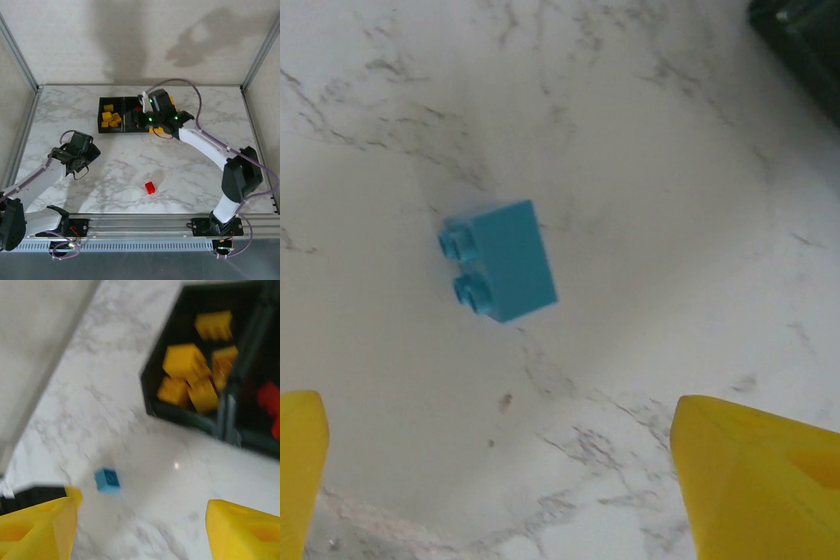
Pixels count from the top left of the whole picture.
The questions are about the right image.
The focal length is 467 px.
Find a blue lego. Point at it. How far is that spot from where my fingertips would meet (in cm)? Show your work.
Where the fingertips would meet: pixel (499, 417), depth ~ 9.5 cm
Blue lego: pixel (499, 261), depth ~ 13.0 cm
Ahead = object depth - fingertip depth = 13.0 - 9.5 = 3.5 cm
Right of the fingertips ~ 0.0 cm
Down from the fingertips ~ -3.3 cm
Straight-line distance = sqrt(ahead**2 + right**2 + down**2) = sqrt(3.5**2 + 0.0**2 + (-3.3)**2) = 4.8 cm
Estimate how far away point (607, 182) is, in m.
0.17
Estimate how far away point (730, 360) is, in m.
0.20
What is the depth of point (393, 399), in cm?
15.6
